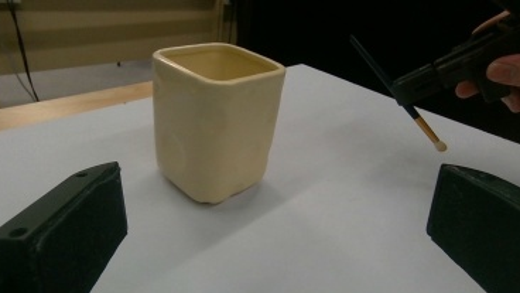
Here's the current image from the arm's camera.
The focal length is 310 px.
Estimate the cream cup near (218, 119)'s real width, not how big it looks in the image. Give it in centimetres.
Approximately 10.0 centimetres
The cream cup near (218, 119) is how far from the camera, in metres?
Approximately 0.211 metres
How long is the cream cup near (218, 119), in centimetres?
Approximately 14.1 centimetres
